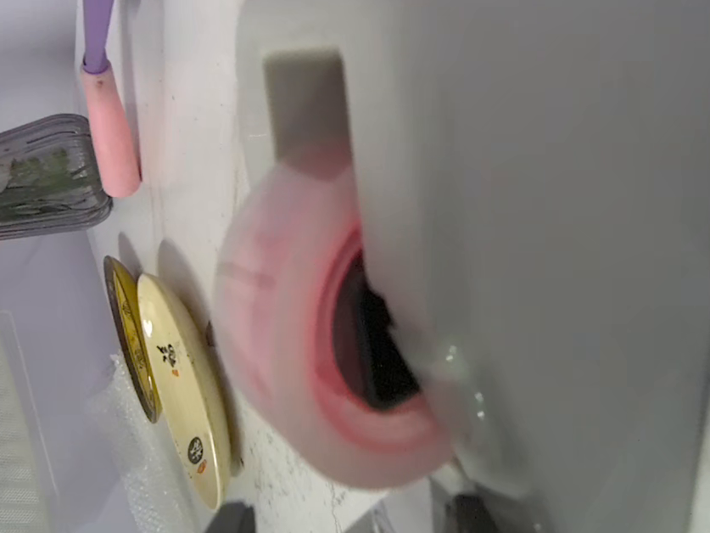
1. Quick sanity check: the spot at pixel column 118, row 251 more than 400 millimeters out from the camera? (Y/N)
Y
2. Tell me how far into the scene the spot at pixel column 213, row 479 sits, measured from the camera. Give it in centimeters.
35.8 centimeters
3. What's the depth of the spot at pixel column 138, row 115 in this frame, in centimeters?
36.6 centimeters
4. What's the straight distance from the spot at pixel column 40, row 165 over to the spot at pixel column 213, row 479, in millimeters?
302 millimeters
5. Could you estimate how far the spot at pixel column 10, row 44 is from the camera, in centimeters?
50.9 centimeters
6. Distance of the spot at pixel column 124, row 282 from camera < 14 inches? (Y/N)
N
